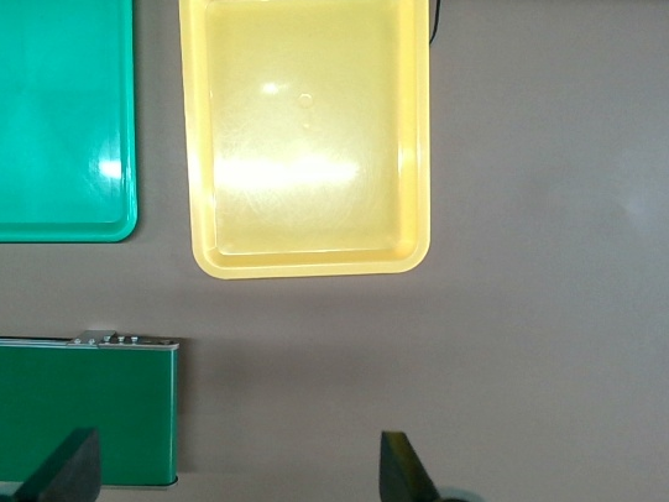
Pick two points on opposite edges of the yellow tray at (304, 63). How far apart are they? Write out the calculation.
True size ≈ 26.3 cm
Opposite edges: (187, 124), (428, 124)
Apparent size = 428 - 187 = 241 px
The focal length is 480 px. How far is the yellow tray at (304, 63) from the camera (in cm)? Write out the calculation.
Distance = focal length × true size / apparent size = 480 × 26.3 / 241 = 52.4 cm
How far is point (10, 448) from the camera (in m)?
0.504
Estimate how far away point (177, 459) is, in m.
0.579
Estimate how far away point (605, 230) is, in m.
0.561
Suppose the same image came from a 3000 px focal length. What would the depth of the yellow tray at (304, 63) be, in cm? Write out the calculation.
Distance = focal length × true size / apparent size = 3000 × 26.3 / 241 = 327.4 cm
